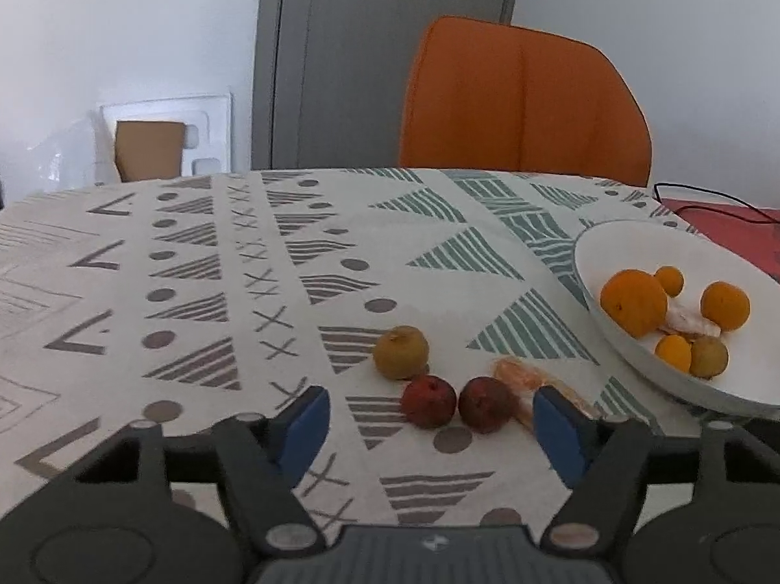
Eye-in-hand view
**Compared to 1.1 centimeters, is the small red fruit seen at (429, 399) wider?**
yes

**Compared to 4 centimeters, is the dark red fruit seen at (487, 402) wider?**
no

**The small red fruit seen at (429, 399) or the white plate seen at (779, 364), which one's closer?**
the small red fruit

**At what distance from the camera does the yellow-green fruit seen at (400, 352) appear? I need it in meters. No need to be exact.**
0.23 meters

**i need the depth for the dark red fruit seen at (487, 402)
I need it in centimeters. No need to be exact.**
21 centimeters

